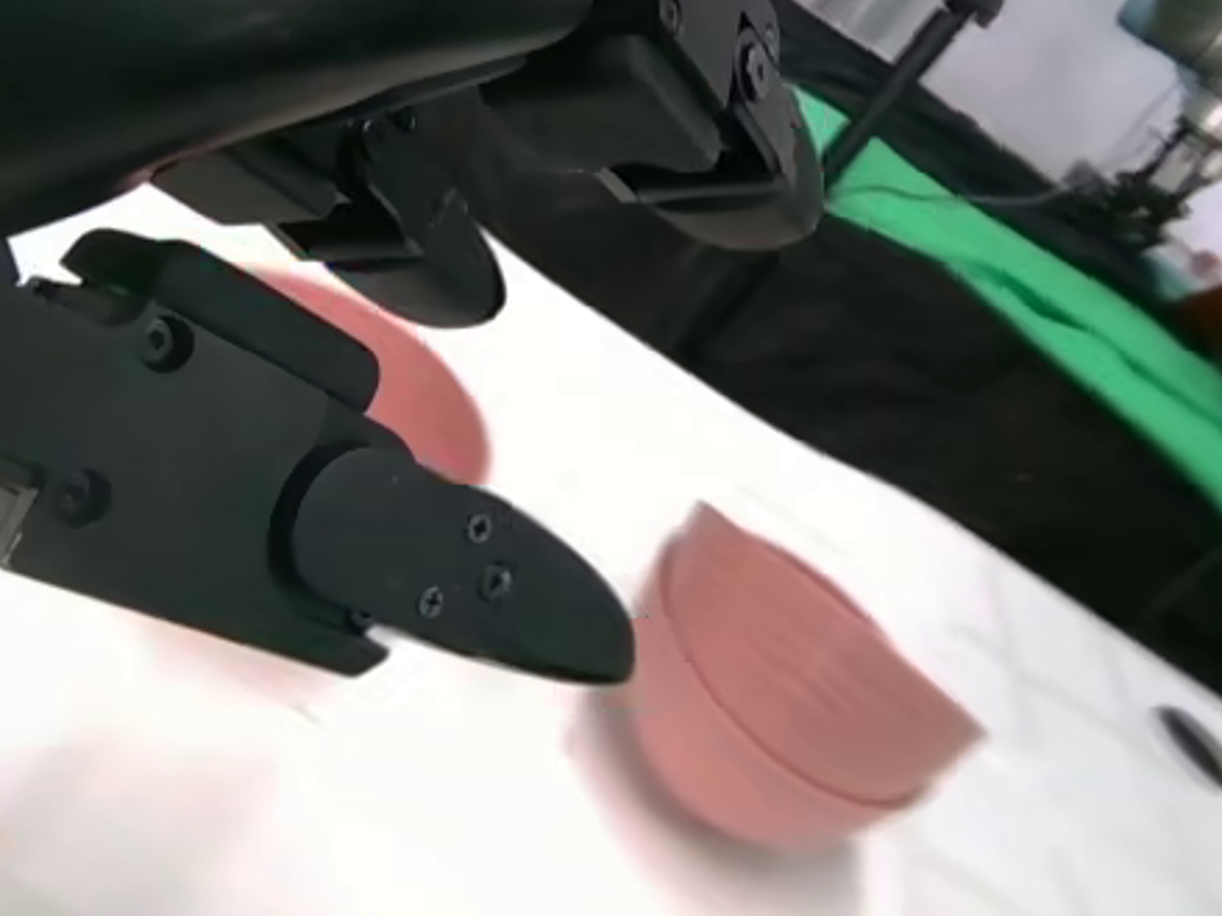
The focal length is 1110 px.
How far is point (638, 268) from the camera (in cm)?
90.2
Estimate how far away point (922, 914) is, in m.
0.395
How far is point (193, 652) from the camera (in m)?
0.305
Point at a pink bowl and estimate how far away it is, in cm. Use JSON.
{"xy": [808, 675], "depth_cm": 32.6}
